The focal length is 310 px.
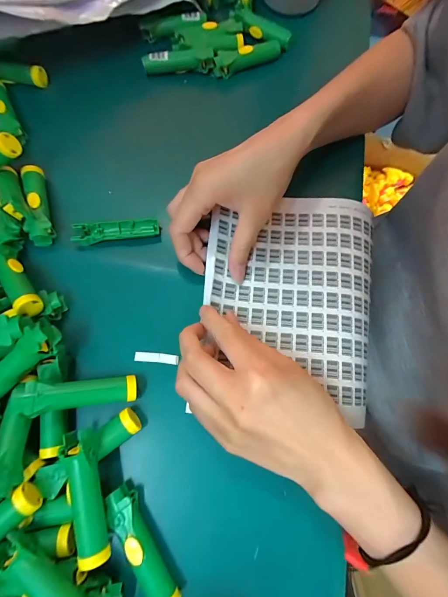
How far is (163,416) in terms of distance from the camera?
257 mm

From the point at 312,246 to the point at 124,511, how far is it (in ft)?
0.849

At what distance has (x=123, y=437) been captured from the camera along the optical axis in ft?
0.760

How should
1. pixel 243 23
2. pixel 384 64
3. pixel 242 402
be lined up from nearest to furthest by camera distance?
pixel 242 402 → pixel 384 64 → pixel 243 23

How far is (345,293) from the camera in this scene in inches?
10.89

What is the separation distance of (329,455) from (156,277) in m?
0.219

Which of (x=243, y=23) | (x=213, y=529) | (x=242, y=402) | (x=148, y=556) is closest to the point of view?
(x=242, y=402)

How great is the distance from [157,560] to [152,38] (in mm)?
512

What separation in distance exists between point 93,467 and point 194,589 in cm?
11.2

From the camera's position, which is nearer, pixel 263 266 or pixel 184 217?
pixel 184 217

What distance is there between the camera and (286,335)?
10.52 inches

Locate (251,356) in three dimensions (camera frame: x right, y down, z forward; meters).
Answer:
(0.018, 0.038, 0.200)

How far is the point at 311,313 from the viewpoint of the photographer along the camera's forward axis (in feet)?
0.888

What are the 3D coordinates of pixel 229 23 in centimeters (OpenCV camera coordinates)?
(0.7, -31.4, 35.4)

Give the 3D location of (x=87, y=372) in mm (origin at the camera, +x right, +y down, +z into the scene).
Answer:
(-112, 61, 256)

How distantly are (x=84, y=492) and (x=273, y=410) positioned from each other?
0.441 ft

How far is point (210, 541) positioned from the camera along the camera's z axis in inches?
9.22

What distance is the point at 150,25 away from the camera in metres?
0.348

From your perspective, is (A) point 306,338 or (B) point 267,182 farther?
(A) point 306,338

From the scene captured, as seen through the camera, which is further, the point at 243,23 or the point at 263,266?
the point at 243,23

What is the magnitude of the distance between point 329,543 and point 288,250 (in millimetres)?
242

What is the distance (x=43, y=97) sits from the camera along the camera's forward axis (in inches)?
14.01

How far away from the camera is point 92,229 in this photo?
289 millimetres
